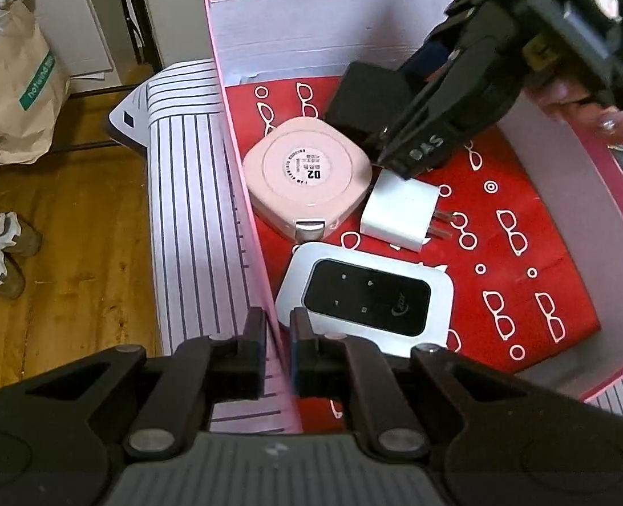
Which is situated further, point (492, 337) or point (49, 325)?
point (49, 325)

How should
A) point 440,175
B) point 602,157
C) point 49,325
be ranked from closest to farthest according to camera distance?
point 602,157 < point 440,175 < point 49,325

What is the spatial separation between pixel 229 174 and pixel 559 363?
9.84 inches

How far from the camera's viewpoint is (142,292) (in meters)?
0.922

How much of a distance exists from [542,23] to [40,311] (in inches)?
42.64

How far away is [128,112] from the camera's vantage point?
38.7 cm

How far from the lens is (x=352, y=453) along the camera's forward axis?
0.204ft

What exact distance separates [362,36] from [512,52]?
0.597 feet

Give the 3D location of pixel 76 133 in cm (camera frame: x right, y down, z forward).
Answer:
(-70.2, -35.2, 110.2)

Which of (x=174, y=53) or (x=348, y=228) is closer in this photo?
(x=348, y=228)

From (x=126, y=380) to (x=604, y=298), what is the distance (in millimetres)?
258

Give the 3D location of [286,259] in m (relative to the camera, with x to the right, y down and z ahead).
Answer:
(-0.015, 0.004, 0.255)

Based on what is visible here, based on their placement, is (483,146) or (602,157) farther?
(483,146)

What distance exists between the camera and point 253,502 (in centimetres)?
5.0

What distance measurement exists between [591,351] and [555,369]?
3.0cm

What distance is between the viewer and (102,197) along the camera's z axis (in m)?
1.026

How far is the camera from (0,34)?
66.5 centimetres

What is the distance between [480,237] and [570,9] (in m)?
0.168

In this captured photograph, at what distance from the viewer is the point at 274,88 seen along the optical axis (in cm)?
30.3

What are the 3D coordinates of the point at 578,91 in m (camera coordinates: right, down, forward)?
(0.121, -0.068, 0.153)

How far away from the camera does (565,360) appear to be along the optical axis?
222 millimetres

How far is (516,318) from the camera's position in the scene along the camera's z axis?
0.234m

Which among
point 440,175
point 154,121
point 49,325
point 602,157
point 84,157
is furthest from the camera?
point 84,157
